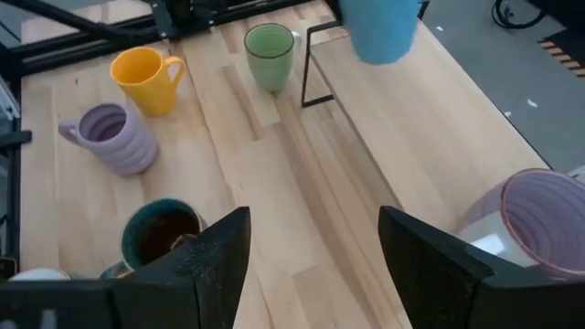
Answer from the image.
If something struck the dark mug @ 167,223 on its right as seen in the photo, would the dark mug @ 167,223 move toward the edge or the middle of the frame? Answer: The edge
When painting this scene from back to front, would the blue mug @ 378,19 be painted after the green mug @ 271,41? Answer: Yes
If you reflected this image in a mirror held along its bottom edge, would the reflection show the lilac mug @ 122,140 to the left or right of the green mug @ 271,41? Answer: Left
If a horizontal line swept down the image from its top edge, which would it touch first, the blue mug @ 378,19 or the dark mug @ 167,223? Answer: The blue mug
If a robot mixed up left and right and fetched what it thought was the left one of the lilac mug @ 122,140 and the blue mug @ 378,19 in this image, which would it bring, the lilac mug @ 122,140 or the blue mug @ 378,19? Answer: The blue mug
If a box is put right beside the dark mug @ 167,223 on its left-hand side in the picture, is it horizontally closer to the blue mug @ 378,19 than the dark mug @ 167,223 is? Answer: No
